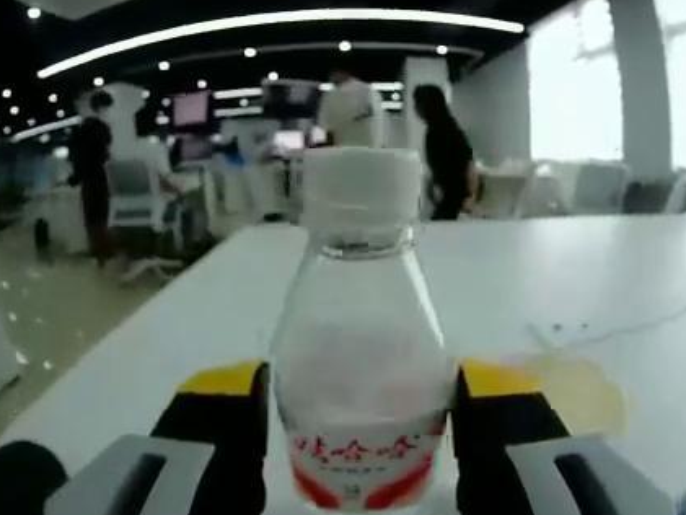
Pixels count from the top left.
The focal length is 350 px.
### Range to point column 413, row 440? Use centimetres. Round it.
9

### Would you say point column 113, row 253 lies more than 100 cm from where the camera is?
yes

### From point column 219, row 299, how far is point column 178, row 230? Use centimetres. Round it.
252

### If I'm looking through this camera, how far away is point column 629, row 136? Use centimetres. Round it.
206

